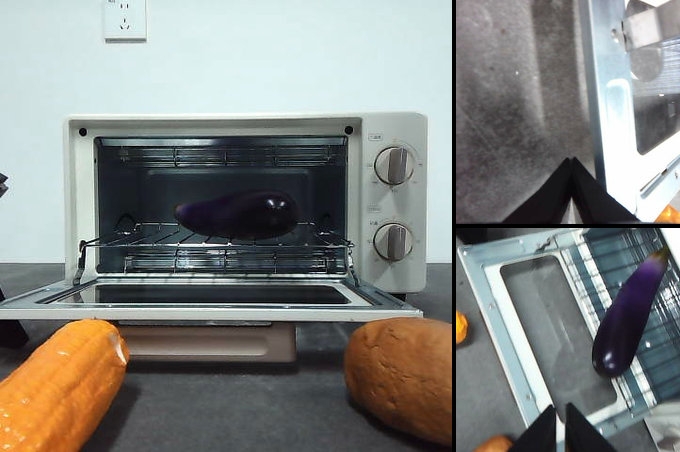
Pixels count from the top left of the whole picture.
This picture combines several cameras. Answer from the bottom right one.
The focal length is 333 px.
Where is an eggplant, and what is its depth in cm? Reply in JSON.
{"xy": [627, 316], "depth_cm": 38.1}
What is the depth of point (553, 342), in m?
0.477
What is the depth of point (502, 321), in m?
0.421
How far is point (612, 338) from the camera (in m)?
0.368
